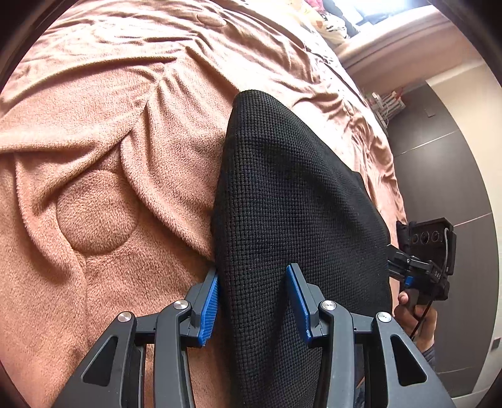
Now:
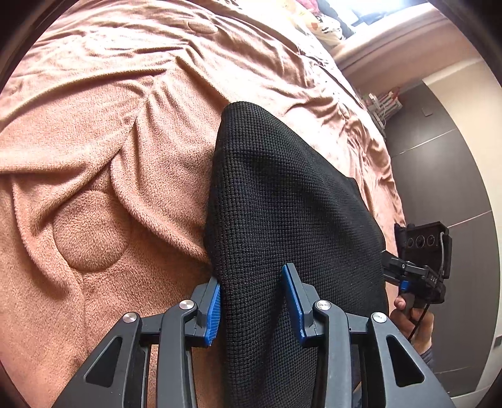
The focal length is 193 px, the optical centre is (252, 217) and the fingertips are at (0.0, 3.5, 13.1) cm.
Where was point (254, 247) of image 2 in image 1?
[262, 234]
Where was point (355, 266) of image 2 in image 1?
[362, 257]
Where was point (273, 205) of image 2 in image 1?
[284, 193]
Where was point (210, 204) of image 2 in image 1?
[220, 190]
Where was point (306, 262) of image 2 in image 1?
[317, 249]
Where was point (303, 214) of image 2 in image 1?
[312, 203]
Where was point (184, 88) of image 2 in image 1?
[194, 76]
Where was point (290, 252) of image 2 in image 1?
[302, 238]
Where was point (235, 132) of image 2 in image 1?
[247, 119]
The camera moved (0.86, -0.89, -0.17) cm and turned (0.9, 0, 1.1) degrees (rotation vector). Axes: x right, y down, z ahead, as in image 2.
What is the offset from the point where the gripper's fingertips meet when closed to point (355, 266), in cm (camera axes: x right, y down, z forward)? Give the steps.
Match in image 1: (362, 257)
Lens distortion: too large to triangulate
Depth ~ 16.4 cm
Right of the camera ~ 9.9 cm
Down from the camera ~ 4.8 cm
From the fingertips = (right, down, depth) - fingertips = (9.9, 4.8, 16.4) - (0.0, 3.5, 13.1) = (9.9, 1.3, 3.3) cm
Between the fingers? no
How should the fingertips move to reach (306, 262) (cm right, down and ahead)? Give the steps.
Match in image 1: (317, 249)
Lens distortion: too large to triangulate
Depth ~ 13.4 cm
Right of the camera ~ 3.9 cm
Down from the camera ~ 3.3 cm
From the fingertips = (right, down, depth) - fingertips = (3.9, 3.3, 13.4) - (0.0, 3.5, 13.1) = (3.9, -0.2, 0.3) cm
Between the fingers? maybe
